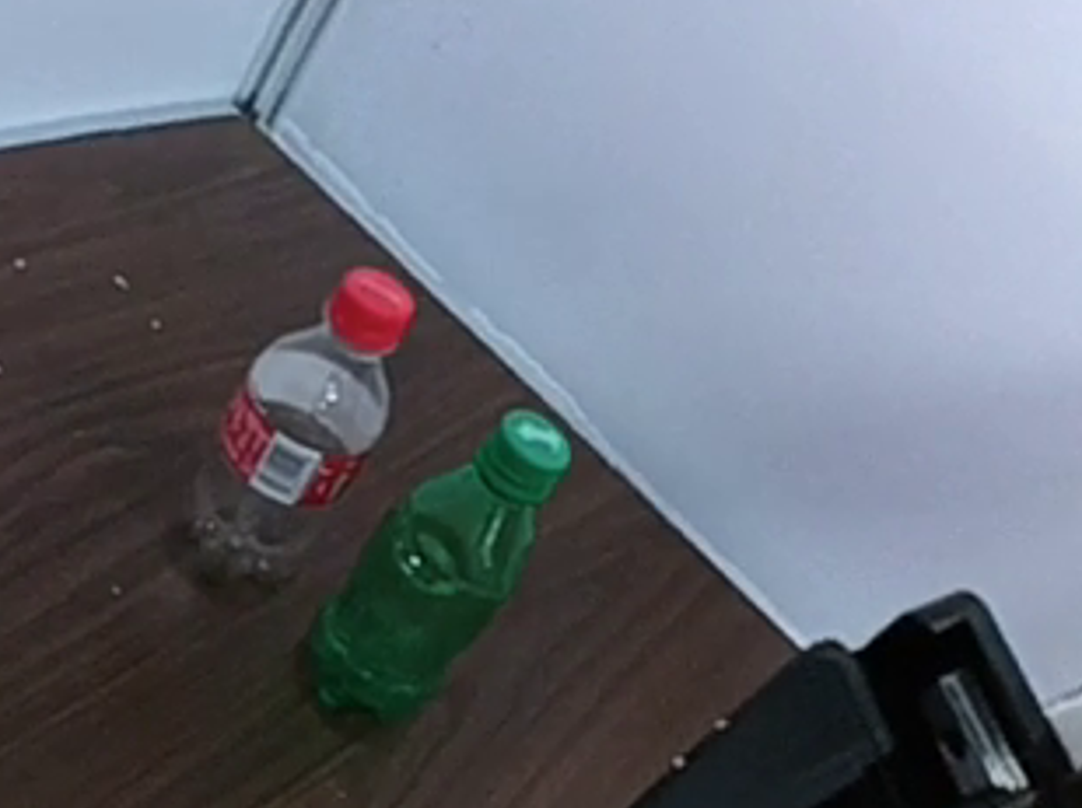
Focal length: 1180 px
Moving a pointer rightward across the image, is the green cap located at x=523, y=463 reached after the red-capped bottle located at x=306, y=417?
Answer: yes
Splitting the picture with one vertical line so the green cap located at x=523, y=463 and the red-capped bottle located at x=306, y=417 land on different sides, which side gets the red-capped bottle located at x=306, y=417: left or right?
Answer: left
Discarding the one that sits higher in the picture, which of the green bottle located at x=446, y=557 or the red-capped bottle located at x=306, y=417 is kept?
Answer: the green bottle
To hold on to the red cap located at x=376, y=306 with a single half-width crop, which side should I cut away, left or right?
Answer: right
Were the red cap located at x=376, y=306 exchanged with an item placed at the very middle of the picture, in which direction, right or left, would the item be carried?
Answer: left
